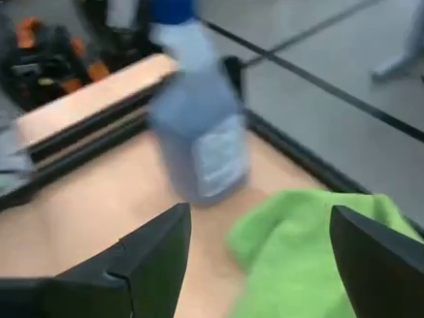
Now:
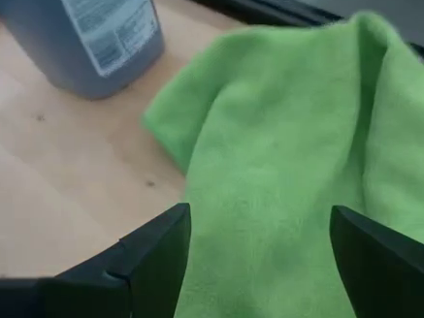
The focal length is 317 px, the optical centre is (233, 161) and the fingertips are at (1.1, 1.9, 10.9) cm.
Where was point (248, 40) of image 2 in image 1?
[301, 196]
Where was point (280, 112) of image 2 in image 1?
[315, 247]
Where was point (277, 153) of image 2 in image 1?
[308, 275]
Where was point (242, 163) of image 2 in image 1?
[284, 276]
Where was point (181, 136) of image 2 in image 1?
[250, 247]
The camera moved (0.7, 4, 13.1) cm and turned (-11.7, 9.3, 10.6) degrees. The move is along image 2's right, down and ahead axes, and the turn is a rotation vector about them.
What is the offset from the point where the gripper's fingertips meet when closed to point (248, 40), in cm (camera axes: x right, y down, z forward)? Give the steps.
Same point in image 1: (301, 196)
Lens distortion: small
With the camera's turn undone = (301, 196) rotated by (11.7, -9.3, -10.6) degrees = (248, 123)
Parallax in y = 123 - 40 = 83 px
Pixels from centre = 123 - 161 = -38 px
Depth = (focal length * move down - pixels from centre * move ahead) / parallax = (317 * 4 - (-38) * 13.1) / 83 = (1268 - (-497.8)) / 83 = 1765.8 / 83 = 21.3 cm
Right of the camera = (x - centre x) * depth / focal length = (248 - 233) * 21.3 / 317 = 1.0 cm
Down from the camera = (y - centre y) * depth / focal length = (40 - 161) * 21.3 / 317 = -8.1 cm
Offset = (right, down, depth) - fingertips = (1.0, -8.1, 21.3) - (1.1, 1.9, 10.9) = (-0.1, -10.0, 10.4) cm
Between the fingers? no
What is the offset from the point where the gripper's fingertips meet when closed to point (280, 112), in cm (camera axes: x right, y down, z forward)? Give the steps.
Same point in image 1: (315, 247)
Lens distortion: small
With the camera's turn undone = (315, 247) rotated by (11.7, -9.3, -10.6) degrees = (268, 168)
Parallax in y = 168 - 112 = 56 px
Pixels from centre = 168 - 161 = 7 px
Depth = (focal length * move down - pixels from centre * move ahead) / parallax = (317 * 4 - 7 * 13.1) / 56 = (1268 - 91.7) / 56 = 1176.3 / 56 = 21.0 cm
Right of the camera = (x - centre x) * depth / focal length = (280 - 233) * 21.0 / 317 = 3.1 cm
Down from the camera = (y - centre y) * depth / focal length = (112 - 161) * 21.0 / 317 = -3.2 cm
Offset = (right, down, depth) - fingertips = (3.1, -3.2, 21.0) - (1.1, 1.9, 10.9) = (2.0, -5.1, 10.1) cm
Between the fingers? no
